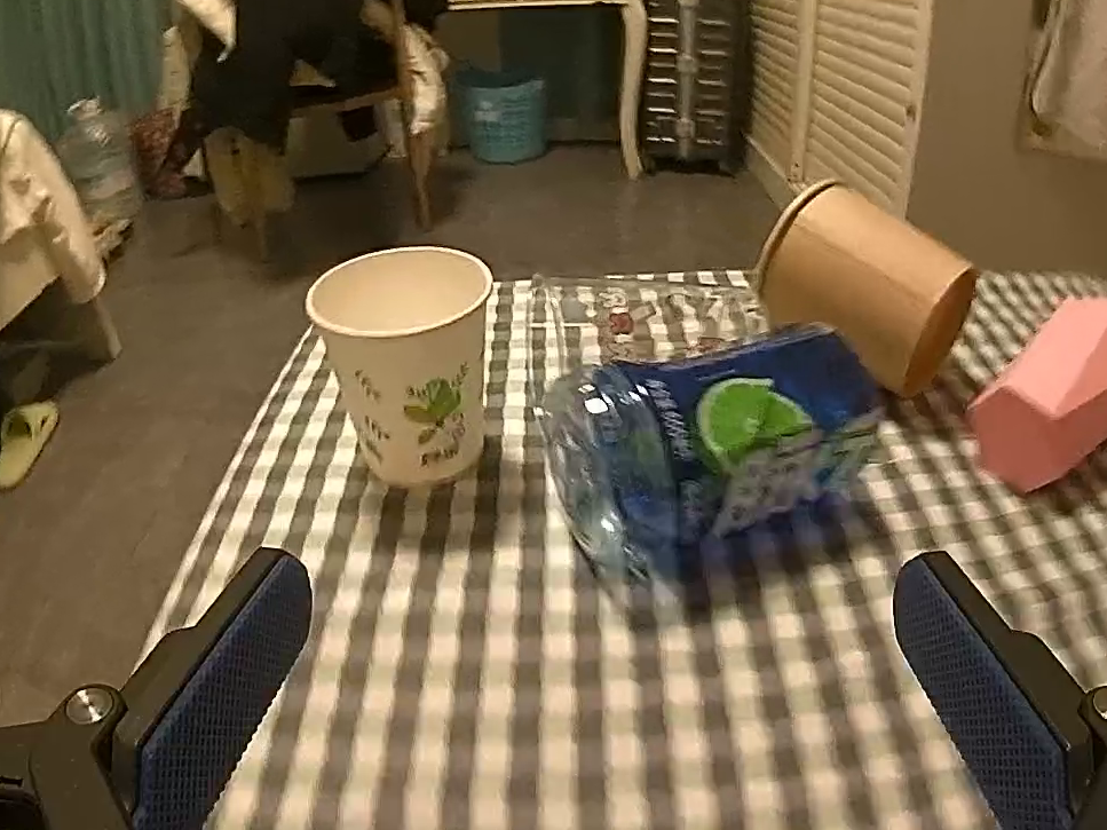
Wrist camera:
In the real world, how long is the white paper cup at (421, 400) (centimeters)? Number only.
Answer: 9.5
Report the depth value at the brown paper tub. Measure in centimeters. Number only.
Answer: 30.5
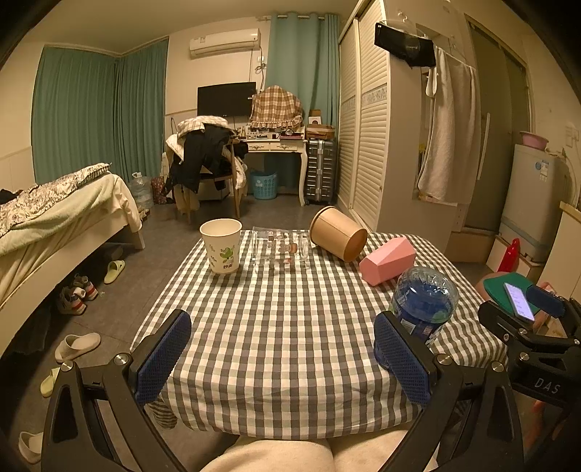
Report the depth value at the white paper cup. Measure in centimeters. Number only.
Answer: 36.2
